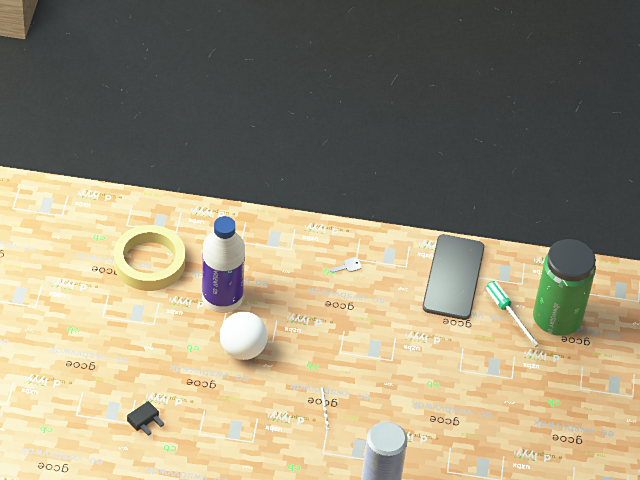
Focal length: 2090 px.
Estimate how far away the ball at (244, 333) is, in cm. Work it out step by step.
Physical span ≈ 6.5 cm
Edges: (244, 312), (244, 359)
Apparent span = 359 − 312 = 47 px
Distance = focal length × physical span / apparent span = 2090 × 6.5 / 47 = 289.0 cm
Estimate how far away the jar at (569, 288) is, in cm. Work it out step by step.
Physical span ≈ 7.1 cm
Edges: (540, 281), (589, 293)
Apparent span = √((589 − 540)² + (293 − 281)²) = 50 px
Distance = focal length × physical span / apparent span = 2090 × 7.1 / 50 = 296.8 cm
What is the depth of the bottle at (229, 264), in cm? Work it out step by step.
Physical span ≈ 5.7 cm
Edges: (203, 264), (244, 264)
Apparent span = 244 − 203 = 41 px
Distance = focal length × physical span / apparent span = 2090 × 5.7 / 41 = 290.6 cm
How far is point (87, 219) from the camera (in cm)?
307.9
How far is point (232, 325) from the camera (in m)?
2.894
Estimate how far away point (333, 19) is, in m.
4.328
